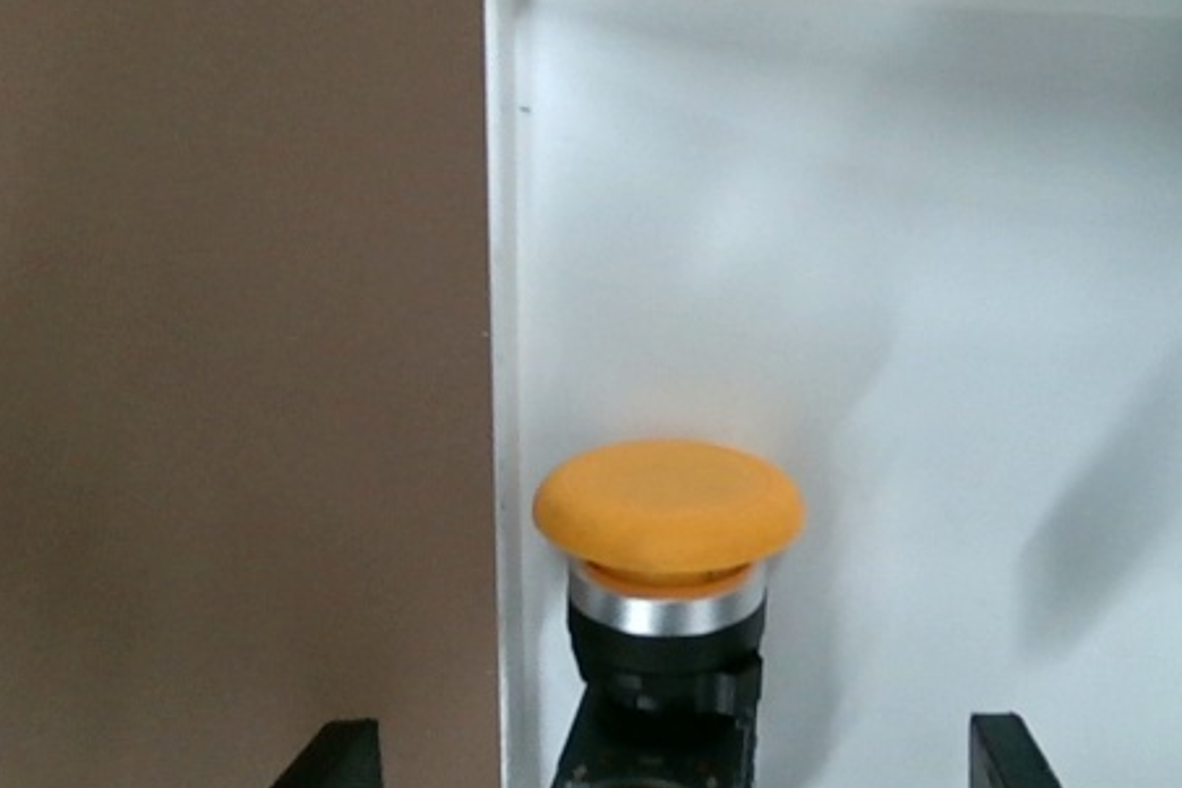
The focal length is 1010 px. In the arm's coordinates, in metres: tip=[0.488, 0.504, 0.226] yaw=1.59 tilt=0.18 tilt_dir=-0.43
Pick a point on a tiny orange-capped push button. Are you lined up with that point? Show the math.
Tiny orange-capped push button: at (669, 637)
Spot straight below the gripper: (675, 734)
Offset right in the picture: about 0.001 m
Offset up in the picture: about 0.026 m
Picture right, in the arm's axes = (cos(yaw), sin(yaw)) = (cos(1.59), sin(1.59)) = (-0.019, 1.000)
Picture up, in the arm's axes = (-sin(yaw), cos(yaw)) = (-1.000, -0.019)
Move = offset right * picture right + offset up * picture up = 0.001 * (-0.019, 1.000) + 0.026 * (-1.000, -0.019) = (-0.026, 0.001) m
Goal = tip + move = (0.488, 0.504) + (-0.026, 0.001) = (0.462, 0.505) m
Distance to move = sqrt((-0.026)^2 + 0.001^2) = 0.026 m
Lined up (within 0.02 m)? 0.026 >= 0.02, so no
